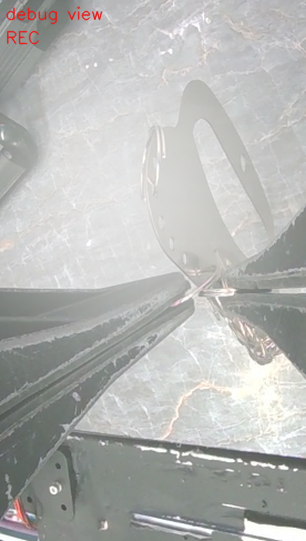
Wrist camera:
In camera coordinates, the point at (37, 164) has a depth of 39.4 cm.
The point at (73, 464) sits 42.1 cm from the camera.
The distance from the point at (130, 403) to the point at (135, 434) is 2.7 cm.
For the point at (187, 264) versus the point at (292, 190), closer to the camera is the point at (187, 264).
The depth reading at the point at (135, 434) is 38.8 cm.
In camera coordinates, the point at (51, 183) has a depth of 39.0 cm.
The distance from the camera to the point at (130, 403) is 38.6 cm.
